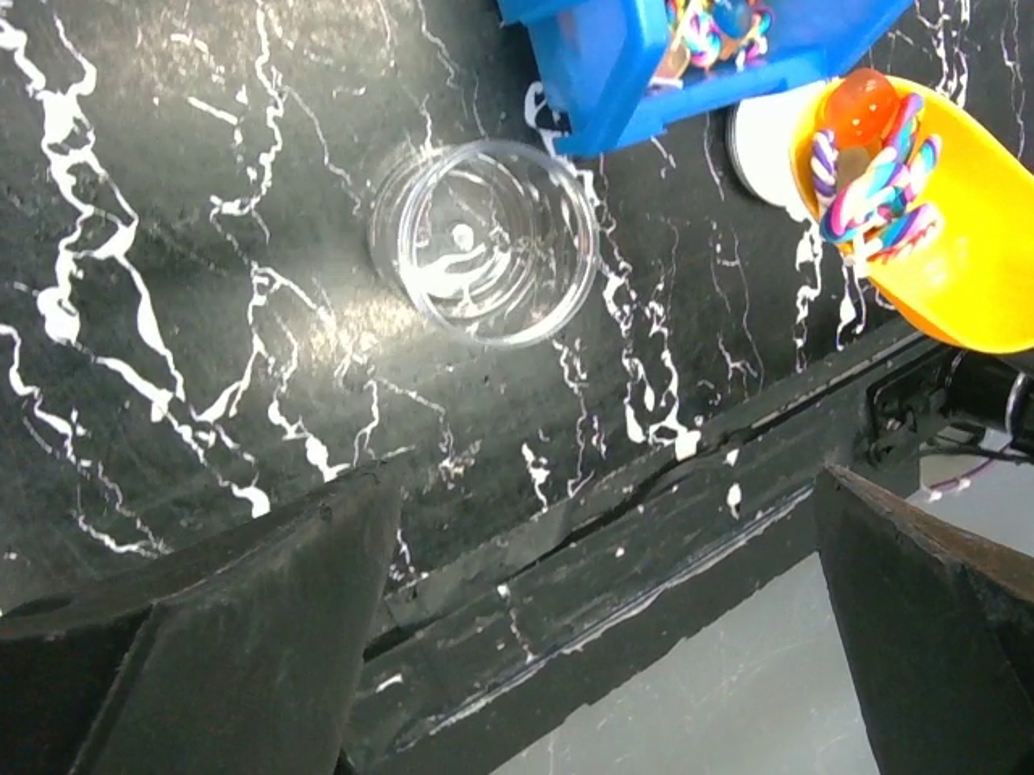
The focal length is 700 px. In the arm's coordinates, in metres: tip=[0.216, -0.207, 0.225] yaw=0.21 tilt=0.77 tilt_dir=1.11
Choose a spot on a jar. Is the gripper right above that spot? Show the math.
Jar: at (482, 242)
Spot straight below the gripper: (373, 317)
Offset right in the picture ≈ 0.054 m
Offset up in the picture ≈ 0.031 m
Picture right, in the arm's axes = (cos(yaw), sin(yaw)) = (cos(0.21), sin(0.21)) = (0.978, 0.208)
Picture up, in the arm's axes = (-sin(yaw), cos(yaw)) = (-0.208, 0.978)
Move = offset right × picture right + offset up × picture up = 0.054 × (0.978, 0.208) + 0.031 × (-0.208, 0.978) = (0.046, 0.042) m
Target = tip + move = (0.216, -0.207) + (0.046, 0.042) = (0.262, -0.165) m
Distance to move = √(0.046² + 0.042²) = 0.062 m
Lined up (within 0.02 m)? 0.062 ≥ 0.02, so no
